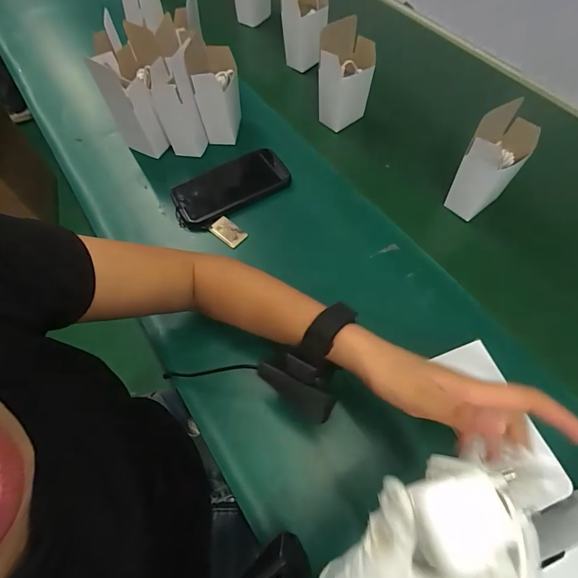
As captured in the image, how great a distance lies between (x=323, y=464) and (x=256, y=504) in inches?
2.88

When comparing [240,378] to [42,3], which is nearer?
[240,378]

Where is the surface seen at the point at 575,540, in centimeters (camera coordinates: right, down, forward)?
(21.7, 19.1, 26.8)

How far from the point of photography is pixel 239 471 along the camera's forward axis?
0.346 meters

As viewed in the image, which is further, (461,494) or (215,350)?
(215,350)

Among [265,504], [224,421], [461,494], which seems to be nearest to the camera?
[461,494]

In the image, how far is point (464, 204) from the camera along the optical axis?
1.561ft

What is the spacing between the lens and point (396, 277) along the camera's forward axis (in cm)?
44.6

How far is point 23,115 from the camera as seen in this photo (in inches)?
62.38

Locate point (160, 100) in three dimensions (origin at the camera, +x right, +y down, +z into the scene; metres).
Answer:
(-0.186, -0.272, 0.511)

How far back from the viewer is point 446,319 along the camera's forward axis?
41.0 cm

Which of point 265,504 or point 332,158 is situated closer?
point 265,504

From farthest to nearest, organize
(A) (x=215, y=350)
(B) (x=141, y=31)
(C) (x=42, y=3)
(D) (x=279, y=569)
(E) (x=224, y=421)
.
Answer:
(C) (x=42, y=3)
(B) (x=141, y=31)
(A) (x=215, y=350)
(E) (x=224, y=421)
(D) (x=279, y=569)

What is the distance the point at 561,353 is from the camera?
0.483 m

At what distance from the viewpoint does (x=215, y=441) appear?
1.185 ft

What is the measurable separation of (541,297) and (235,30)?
79.3 centimetres

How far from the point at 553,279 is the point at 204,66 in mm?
558

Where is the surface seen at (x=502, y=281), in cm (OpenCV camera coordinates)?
(30.8, -1.1, 50.9)

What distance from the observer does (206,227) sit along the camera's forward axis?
49.1cm

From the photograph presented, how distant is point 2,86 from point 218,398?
200.1 centimetres

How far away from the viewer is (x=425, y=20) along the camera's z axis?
728 mm

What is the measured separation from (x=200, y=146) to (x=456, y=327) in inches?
17.99

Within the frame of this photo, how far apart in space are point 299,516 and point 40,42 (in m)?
1.098
